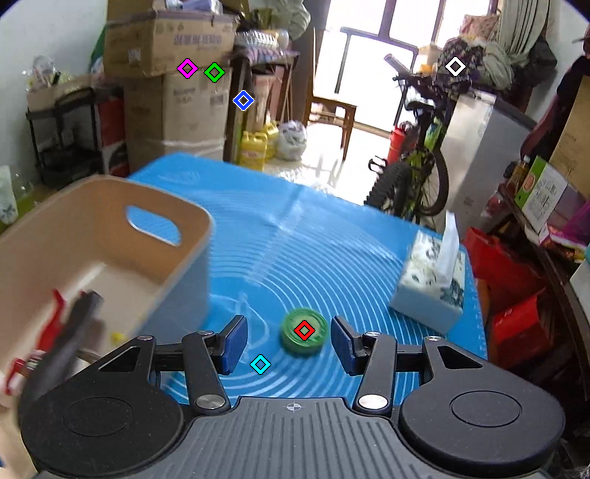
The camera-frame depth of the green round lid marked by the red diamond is 27.3 centimetres.
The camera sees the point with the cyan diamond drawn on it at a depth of 25.6 centimetres.
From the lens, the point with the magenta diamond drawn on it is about 73.8 centimetres away.
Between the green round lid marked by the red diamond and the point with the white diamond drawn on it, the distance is 200.9 centimetres.
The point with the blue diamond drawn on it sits 121.1 centimetres from the camera.
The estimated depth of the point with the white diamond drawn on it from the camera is 126.7 centimetres.
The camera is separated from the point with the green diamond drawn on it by 87.5 centimetres.
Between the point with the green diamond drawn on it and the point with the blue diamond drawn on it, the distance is 34.7 centimetres.
